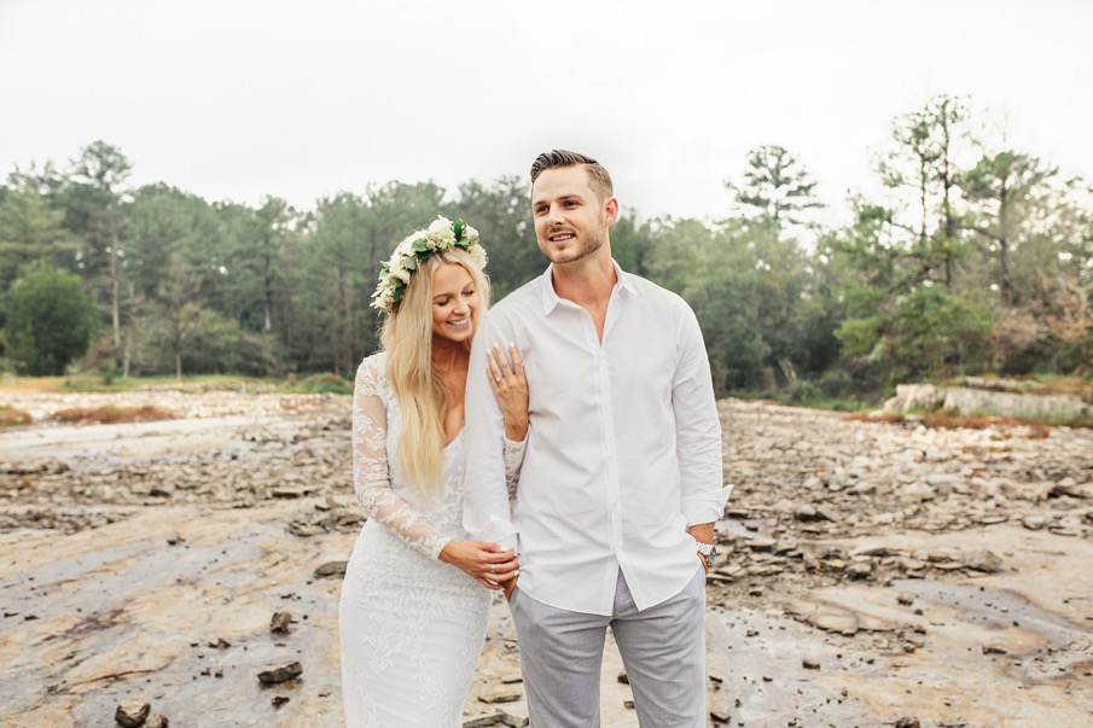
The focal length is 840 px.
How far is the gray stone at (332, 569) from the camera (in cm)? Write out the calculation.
Edges: (314, 570), (346, 568)
Real size ≈ 27.0 cm
Size in pixels = √((346 - 314)² + (570 - 568)²) = 32 px
Depth = focal length · real size / size in pixels = 840 · 27.0 / 32 = 708.8 cm
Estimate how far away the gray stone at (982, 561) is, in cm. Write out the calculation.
Edges: (962, 558), (1003, 564)
Real size ≈ 32.9 cm
Size in pixels = √((1003 - 962)² + (564 - 558)²) = 41 px
Depth = focal length · real size / size in pixels = 840 · 32.9 / 41 = 674.0 cm
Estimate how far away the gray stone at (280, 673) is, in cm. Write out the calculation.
Edges: (258, 680), (302, 668)
Real size ≈ 25.3 cm
Size in pixels = √((302 - 258)² + (680 - 668)²) = 46 px
Depth = focal length · real size / size in pixels = 840 · 25.3 / 46 = 462.0 cm
